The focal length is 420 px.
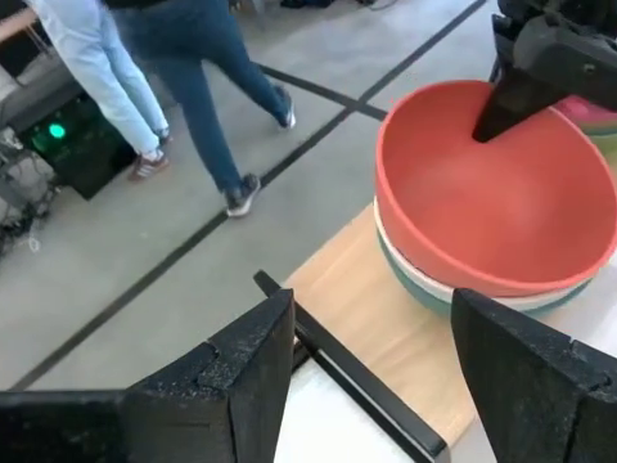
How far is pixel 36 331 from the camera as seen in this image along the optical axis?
1.751 m

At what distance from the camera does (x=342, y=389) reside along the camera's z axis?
47.7 cm

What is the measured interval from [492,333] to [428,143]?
0.240 meters

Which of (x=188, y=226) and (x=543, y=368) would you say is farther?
(x=188, y=226)

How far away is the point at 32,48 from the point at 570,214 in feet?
9.901

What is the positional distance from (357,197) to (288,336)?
5.311 feet

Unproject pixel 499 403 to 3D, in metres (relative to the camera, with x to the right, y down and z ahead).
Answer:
(0.038, 0.034, 0.080)

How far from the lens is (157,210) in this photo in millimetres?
2040

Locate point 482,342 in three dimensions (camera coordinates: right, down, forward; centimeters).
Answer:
(3.7, 2.4, 8.7)

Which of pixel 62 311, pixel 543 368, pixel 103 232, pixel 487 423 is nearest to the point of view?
pixel 543 368

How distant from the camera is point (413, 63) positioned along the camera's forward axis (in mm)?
2217

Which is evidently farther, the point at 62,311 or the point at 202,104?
the point at 62,311

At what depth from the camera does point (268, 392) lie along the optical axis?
81 mm

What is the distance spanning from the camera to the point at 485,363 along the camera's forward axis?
3.37 inches

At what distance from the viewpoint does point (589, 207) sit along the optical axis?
255 mm

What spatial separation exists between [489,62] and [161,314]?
1.912 m

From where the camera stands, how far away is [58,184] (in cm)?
226.8

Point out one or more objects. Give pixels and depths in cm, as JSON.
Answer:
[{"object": "red bowl", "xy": [494, 187], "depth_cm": 30.8}, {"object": "shelf", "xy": [357, 302], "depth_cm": 36.0}]
